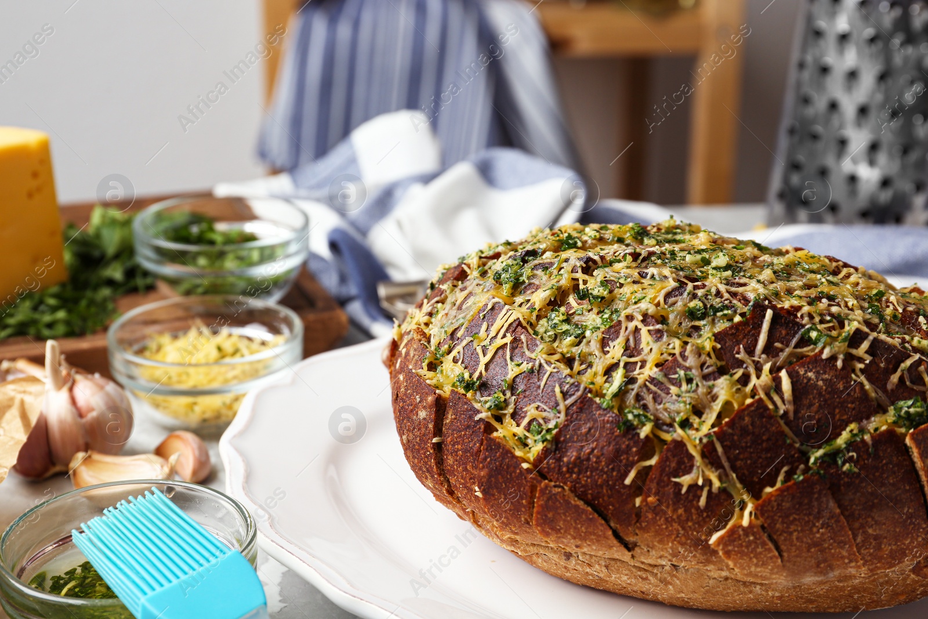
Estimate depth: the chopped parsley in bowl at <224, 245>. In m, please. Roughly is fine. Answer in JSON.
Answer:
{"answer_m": 0.69}
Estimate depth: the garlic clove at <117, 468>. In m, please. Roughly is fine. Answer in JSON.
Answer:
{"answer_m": 0.54}
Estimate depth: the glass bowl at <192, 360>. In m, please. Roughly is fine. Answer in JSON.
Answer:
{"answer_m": 0.60}
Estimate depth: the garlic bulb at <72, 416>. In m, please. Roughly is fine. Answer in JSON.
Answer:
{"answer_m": 0.54}
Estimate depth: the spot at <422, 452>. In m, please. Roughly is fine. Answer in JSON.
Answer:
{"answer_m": 0.47}
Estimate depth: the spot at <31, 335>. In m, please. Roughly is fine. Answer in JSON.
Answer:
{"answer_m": 0.63}
